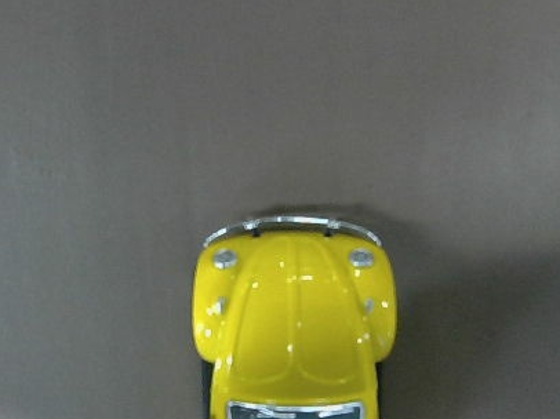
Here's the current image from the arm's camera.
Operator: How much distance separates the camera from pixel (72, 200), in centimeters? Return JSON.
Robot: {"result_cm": 16.3}
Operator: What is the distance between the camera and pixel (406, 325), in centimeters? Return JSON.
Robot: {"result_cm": 17.1}
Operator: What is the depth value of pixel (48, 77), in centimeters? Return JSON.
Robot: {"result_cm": 15.9}
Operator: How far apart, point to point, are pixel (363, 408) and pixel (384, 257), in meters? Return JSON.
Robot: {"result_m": 0.036}
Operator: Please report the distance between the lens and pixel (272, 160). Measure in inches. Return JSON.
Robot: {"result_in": 6.4}
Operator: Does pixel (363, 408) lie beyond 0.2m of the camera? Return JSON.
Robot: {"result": false}
